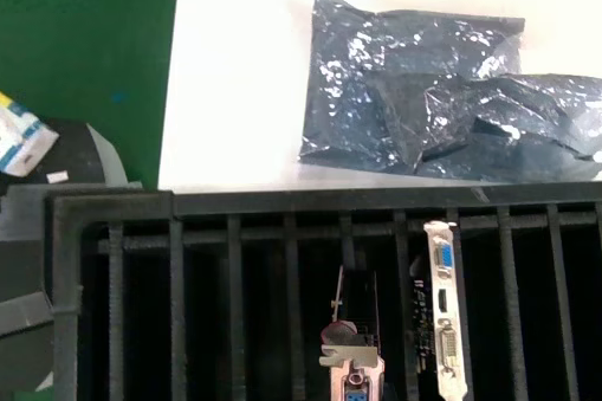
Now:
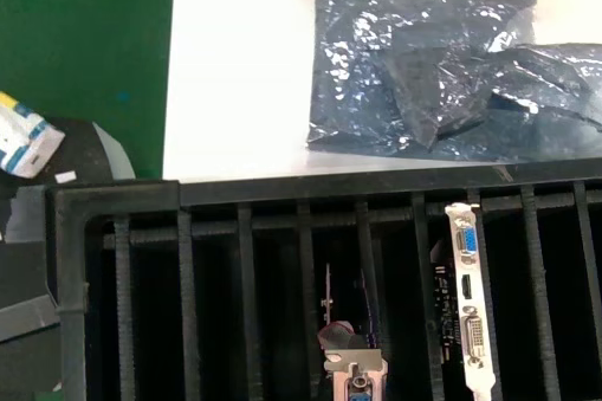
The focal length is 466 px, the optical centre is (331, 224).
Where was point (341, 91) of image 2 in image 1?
[334, 108]
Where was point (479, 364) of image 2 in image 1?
[452, 374]
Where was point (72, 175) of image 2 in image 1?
[64, 175]
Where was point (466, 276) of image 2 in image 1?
[442, 290]
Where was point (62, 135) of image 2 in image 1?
[55, 135]
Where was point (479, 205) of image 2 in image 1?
[457, 223]
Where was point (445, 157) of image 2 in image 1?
[432, 175]
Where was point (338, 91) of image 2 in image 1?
[332, 108]
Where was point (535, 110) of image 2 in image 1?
[517, 136]
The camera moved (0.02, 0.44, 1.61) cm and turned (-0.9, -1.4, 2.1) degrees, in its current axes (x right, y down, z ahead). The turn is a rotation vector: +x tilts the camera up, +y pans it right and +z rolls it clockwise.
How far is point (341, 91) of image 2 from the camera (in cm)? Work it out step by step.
Same point in image 1: (334, 108)
Lens distortion: small
Without the rotation = (334, 108) rotated by (0.9, 1.4, -2.1) degrees = (341, 100)
Parallax in y = 100 - 91 = 9 px, too small to triangulate
Depth by eye: about 44.2 cm
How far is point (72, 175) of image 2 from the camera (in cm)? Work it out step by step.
Same point in image 1: (64, 175)
Lens distortion: small
Without the rotation = (64, 175) rotated by (0.9, 1.4, -2.1) degrees = (77, 178)
Parallax in x = 77 - 72 = 5 px, too small to triangulate
Depth by eye: about 86.7 cm
